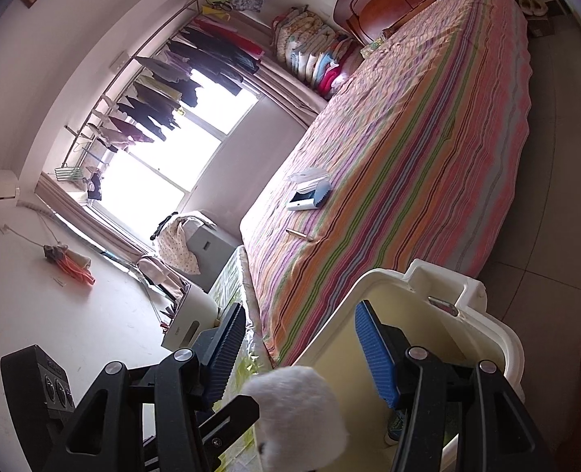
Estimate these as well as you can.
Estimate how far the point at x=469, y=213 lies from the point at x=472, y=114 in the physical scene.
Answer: Looks like 22.7 cm.
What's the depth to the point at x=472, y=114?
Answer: I'd say 39.1 cm.
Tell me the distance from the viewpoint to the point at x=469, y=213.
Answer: Looks like 40.6 cm.
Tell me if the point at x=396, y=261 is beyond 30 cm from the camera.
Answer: Yes.
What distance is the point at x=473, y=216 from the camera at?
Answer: The depth is 40.9 cm.
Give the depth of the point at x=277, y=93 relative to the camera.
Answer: 254.2 cm from the camera.
